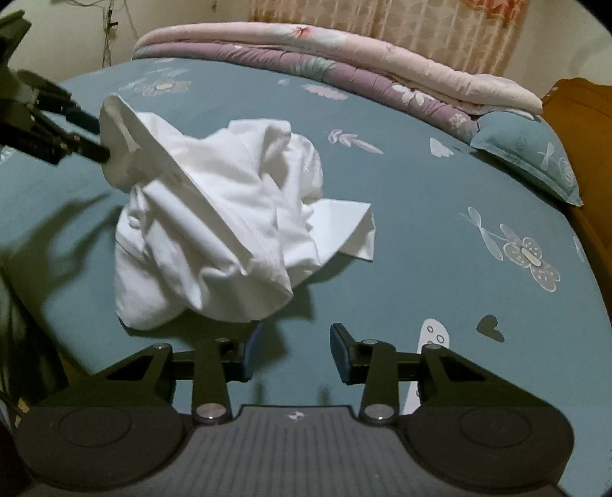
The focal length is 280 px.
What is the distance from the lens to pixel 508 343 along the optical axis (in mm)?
242

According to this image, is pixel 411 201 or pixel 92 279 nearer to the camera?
pixel 92 279

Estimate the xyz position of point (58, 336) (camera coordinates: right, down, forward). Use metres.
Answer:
(-0.196, 0.061, 0.170)

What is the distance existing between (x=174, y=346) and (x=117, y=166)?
0.164 metres

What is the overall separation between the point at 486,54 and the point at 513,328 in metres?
2.489

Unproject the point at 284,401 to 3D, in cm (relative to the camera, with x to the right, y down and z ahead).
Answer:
(-0.7, 9.7, 18.1)

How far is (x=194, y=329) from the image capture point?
0.672 ft

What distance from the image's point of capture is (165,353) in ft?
0.267

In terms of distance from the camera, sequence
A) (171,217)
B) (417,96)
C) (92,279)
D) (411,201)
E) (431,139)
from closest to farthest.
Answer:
1. (171,217)
2. (92,279)
3. (411,201)
4. (431,139)
5. (417,96)

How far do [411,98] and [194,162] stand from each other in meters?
0.885

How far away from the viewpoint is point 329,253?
24.5cm

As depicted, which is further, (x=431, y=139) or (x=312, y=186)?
(x=431, y=139)

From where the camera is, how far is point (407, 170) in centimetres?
46.8

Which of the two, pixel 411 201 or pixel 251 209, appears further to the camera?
pixel 411 201

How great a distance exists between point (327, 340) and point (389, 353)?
0.140 meters

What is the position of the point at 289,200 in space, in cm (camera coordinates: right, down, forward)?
(-0.5, -5.4, 24.8)

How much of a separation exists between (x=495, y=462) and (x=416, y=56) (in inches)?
41.97

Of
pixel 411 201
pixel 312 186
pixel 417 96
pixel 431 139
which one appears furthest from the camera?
pixel 417 96

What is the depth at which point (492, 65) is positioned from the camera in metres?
1.476

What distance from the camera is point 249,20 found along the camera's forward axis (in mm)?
2014

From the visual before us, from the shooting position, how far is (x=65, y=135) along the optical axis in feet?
0.538

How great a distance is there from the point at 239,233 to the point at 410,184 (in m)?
0.372

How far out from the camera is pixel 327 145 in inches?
18.47
